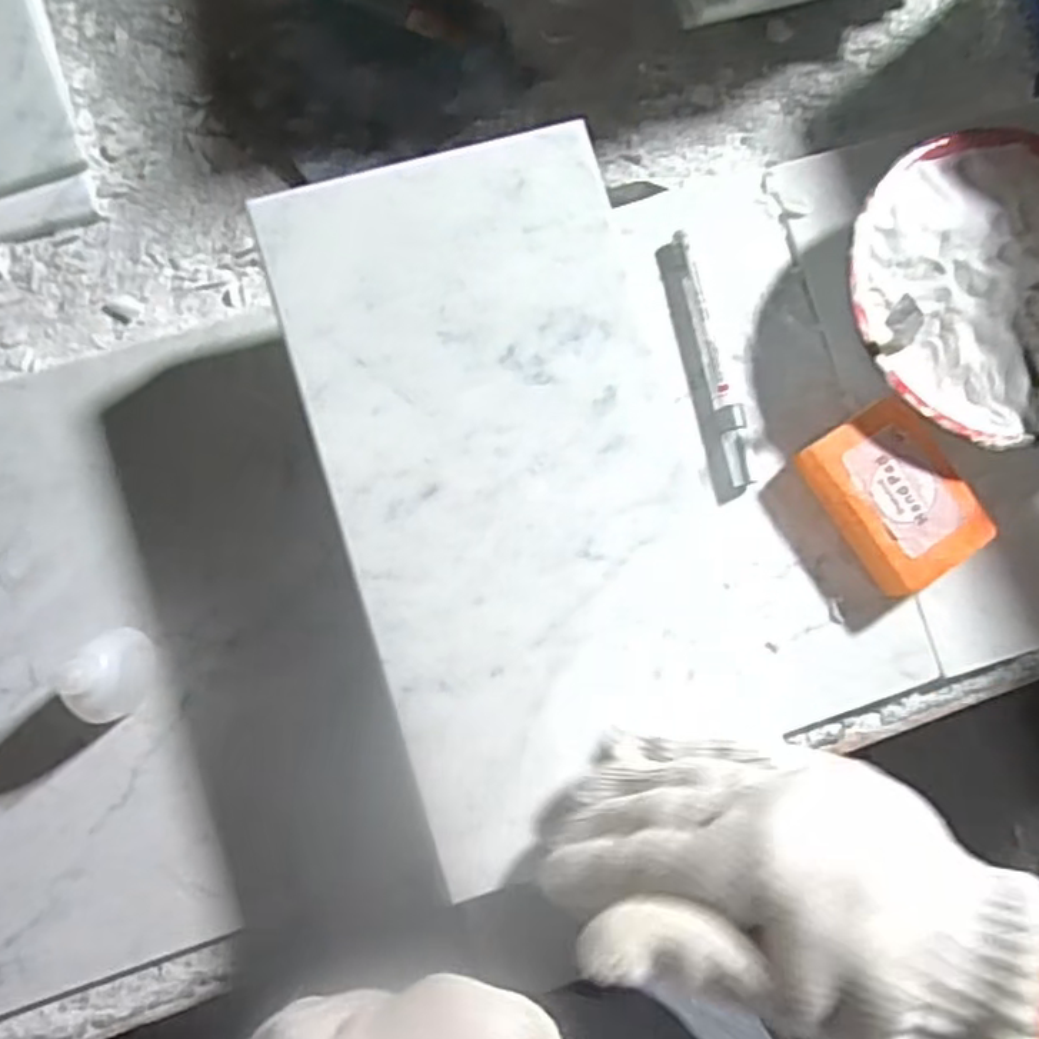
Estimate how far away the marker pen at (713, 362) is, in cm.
47.1
